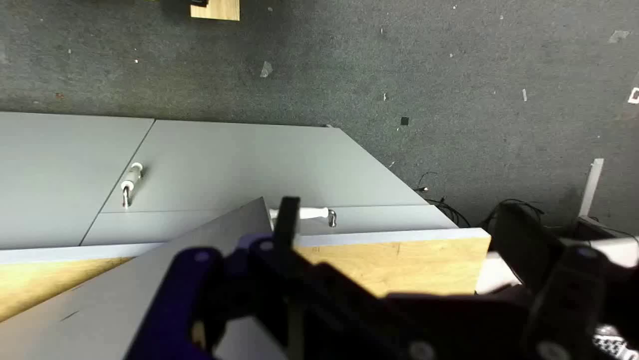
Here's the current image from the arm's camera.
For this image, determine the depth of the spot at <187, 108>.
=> I'd estimate 1.20 m.
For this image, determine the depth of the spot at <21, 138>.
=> I'd estimate 0.86 m.
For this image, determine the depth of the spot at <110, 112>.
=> I'd estimate 1.15 m.
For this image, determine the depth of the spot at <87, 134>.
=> I'd estimate 0.95 m.
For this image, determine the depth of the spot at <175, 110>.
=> I'd estimate 1.20 m.
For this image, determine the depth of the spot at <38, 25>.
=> I'd estimate 1.03 m.
